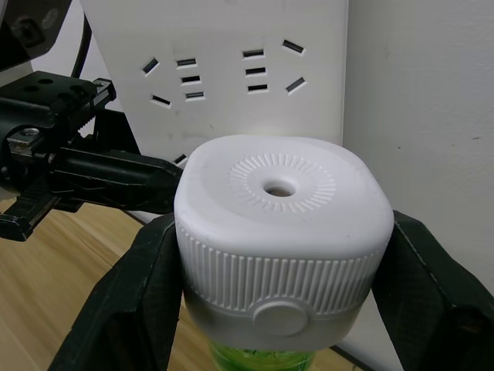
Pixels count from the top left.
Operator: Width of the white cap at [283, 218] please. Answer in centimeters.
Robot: About 4.9 cm.
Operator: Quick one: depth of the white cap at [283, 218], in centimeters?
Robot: It's 7.0 cm away.
